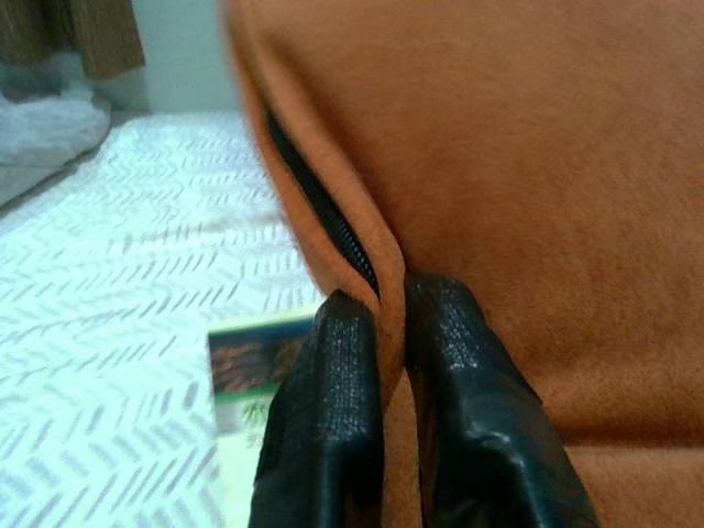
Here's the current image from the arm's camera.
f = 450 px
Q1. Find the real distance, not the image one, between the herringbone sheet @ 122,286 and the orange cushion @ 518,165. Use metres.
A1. 0.532

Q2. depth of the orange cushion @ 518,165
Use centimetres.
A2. 9.7

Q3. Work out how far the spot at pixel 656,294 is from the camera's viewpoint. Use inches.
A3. 3.5

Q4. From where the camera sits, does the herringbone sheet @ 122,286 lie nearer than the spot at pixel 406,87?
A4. no

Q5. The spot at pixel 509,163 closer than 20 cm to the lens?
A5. yes

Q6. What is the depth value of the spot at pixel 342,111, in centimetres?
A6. 10.0

